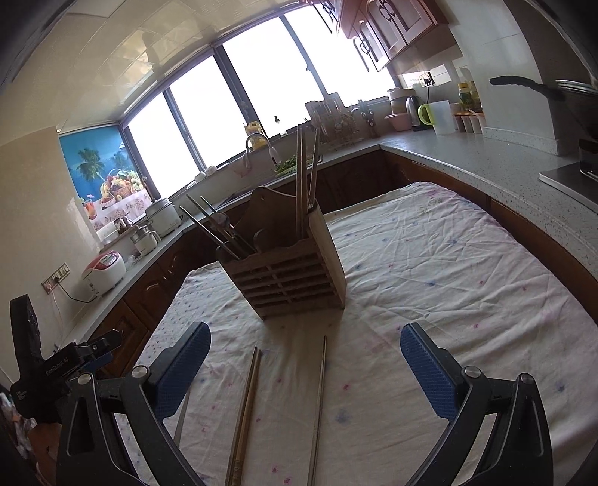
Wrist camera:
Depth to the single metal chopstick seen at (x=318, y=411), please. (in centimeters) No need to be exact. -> 20 centimeters
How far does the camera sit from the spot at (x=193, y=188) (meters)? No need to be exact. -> 1.93 meters
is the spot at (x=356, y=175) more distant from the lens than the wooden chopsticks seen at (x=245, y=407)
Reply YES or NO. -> YES
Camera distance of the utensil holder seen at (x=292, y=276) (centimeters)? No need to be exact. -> 30 centimeters
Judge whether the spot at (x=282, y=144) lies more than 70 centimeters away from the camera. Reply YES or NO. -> YES
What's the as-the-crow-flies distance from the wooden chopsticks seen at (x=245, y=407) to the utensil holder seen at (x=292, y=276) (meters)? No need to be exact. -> 0.18 meters
